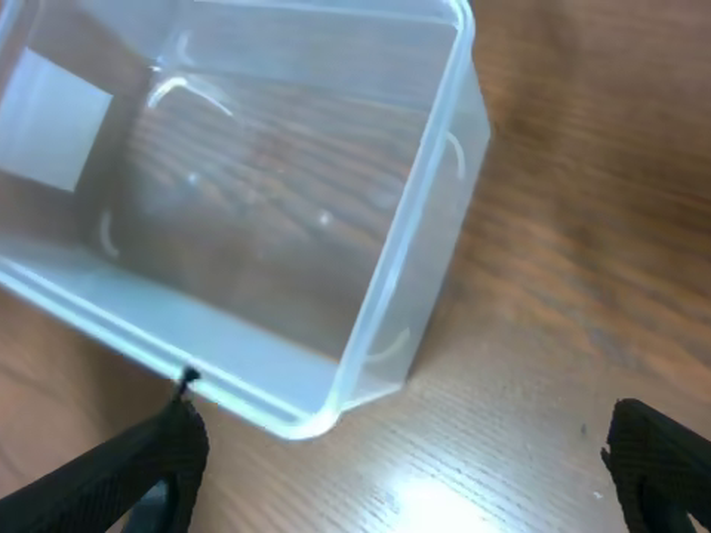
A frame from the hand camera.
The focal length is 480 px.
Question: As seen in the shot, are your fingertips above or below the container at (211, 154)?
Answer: below

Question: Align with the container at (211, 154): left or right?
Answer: left

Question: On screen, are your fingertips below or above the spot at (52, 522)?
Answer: above

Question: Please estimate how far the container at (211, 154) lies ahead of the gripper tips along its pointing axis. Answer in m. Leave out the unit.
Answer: 0.276

